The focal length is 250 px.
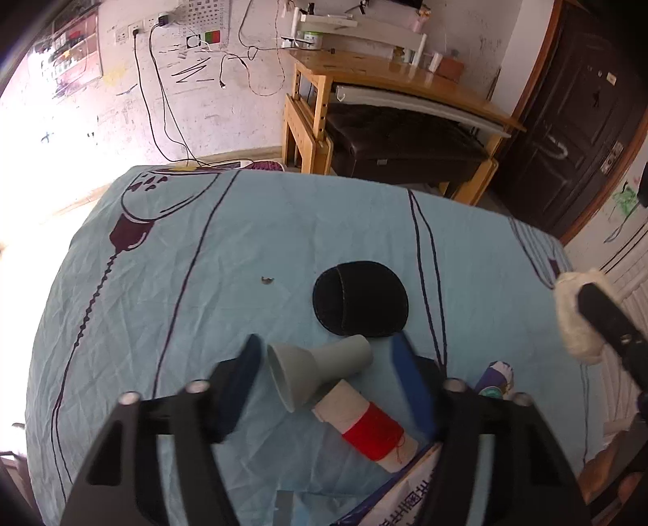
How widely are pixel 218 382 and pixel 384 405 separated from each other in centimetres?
8.8

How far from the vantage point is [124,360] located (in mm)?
106

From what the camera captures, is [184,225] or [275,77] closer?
[184,225]

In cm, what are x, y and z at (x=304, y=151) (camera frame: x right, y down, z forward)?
(-8.0, -47.8, 87.6)

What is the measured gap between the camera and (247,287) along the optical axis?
5.70 inches

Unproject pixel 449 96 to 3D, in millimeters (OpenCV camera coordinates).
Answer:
(488, -708, 698)

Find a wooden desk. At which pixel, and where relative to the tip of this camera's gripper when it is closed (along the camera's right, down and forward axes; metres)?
(405,81), offset (0.278, -0.712, 0.508)

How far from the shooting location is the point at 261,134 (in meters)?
1.255

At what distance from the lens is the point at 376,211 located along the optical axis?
0.192m

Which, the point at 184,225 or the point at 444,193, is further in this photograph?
the point at 444,193

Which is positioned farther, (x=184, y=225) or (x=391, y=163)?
(x=391, y=163)

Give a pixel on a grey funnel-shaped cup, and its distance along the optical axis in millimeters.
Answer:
(319, 366), 108 millimeters

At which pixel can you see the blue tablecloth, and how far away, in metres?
(202,283), 0.141 metres

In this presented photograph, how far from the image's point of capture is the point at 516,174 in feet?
4.354

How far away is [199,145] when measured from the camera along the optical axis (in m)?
1.172

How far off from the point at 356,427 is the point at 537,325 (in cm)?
19.1

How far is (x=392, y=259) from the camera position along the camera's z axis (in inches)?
6.68

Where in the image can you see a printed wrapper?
[405, 486]

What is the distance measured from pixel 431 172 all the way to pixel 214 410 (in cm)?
120.5

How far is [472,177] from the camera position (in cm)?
113.9

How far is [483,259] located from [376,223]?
10.3 centimetres
